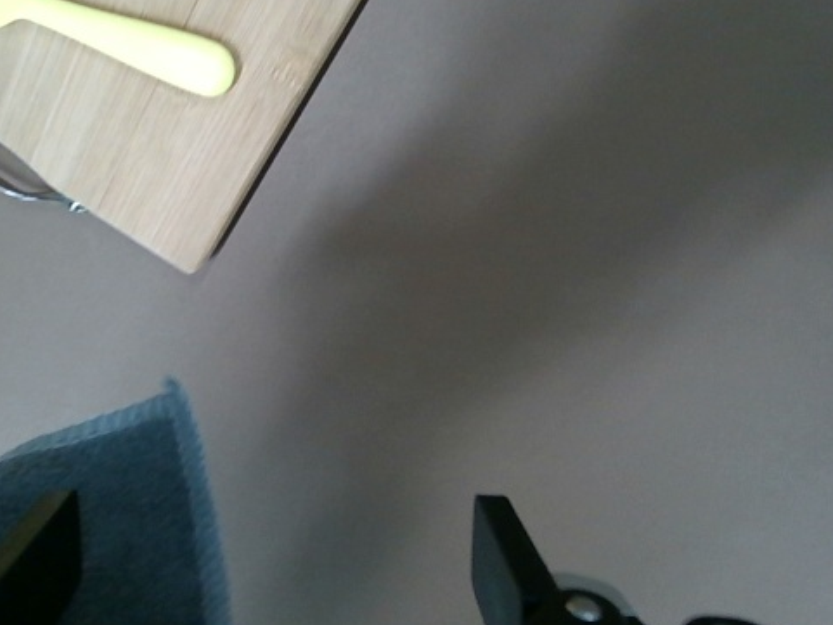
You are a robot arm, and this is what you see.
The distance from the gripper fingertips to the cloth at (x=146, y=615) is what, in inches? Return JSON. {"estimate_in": 1.5}
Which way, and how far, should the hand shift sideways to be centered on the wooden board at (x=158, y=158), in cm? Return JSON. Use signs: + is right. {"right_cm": -6.1}
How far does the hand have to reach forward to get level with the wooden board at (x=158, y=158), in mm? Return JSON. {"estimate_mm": 140}
